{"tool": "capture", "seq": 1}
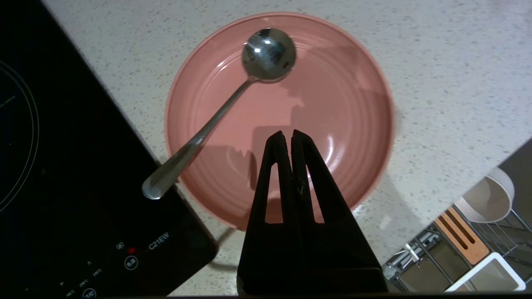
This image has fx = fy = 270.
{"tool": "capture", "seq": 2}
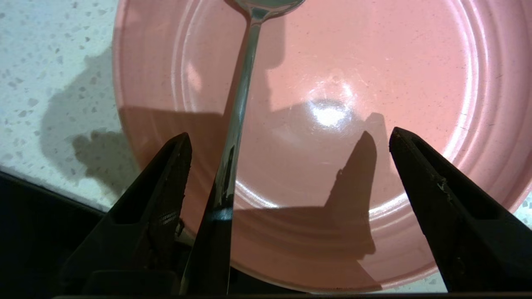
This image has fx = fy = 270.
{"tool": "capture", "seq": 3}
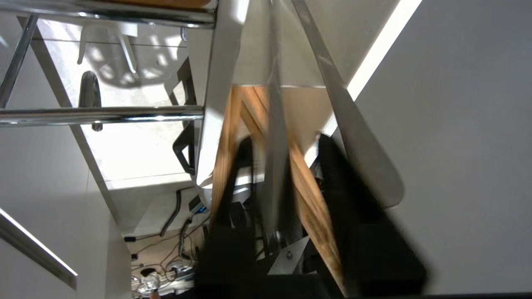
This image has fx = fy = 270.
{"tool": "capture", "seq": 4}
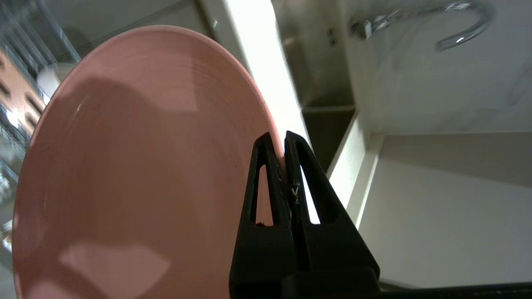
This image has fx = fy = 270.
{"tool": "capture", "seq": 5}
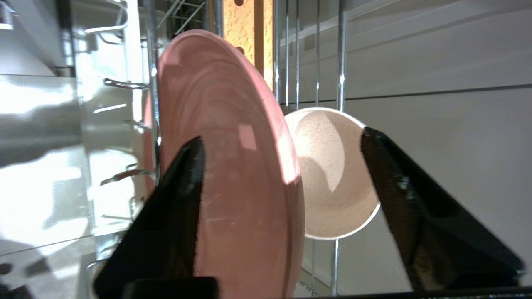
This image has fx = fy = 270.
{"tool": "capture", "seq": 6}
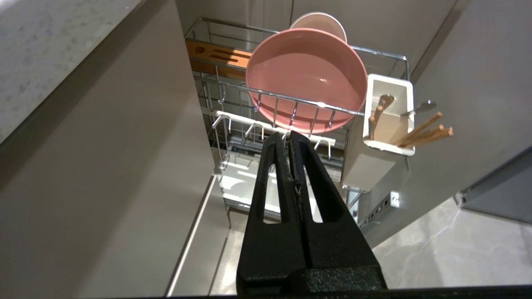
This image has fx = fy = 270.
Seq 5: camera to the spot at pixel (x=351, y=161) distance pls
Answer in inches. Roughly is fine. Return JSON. {"answer_in": 10}
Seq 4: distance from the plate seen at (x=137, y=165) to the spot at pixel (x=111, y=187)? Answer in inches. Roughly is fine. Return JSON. {"answer_in": 1}
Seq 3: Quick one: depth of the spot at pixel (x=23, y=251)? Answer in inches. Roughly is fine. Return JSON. {"answer_in": 17}
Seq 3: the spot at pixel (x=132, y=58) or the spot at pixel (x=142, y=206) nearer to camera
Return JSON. {"answer": "spot at pixel (x=132, y=58)"}
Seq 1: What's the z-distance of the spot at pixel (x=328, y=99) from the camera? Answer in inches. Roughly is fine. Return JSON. {"answer_in": 9}
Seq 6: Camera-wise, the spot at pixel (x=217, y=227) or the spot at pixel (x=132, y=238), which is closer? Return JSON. {"answer": "spot at pixel (x=132, y=238)"}
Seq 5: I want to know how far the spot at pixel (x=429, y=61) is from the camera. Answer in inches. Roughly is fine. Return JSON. {"answer_in": 11}
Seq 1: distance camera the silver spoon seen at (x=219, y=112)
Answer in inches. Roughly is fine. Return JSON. {"answer_in": 9}
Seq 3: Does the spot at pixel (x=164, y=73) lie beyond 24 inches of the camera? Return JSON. {"answer": true}
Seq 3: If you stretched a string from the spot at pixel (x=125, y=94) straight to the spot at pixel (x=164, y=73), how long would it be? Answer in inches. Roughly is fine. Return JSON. {"answer_in": 5}
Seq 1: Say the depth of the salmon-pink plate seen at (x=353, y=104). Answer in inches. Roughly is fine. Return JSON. {"answer_in": 9}
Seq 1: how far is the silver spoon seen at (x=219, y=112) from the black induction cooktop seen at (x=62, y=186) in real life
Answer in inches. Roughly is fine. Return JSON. {"answer_in": 6}
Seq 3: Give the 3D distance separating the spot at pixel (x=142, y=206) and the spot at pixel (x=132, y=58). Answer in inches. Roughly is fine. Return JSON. {"answer_in": 31}
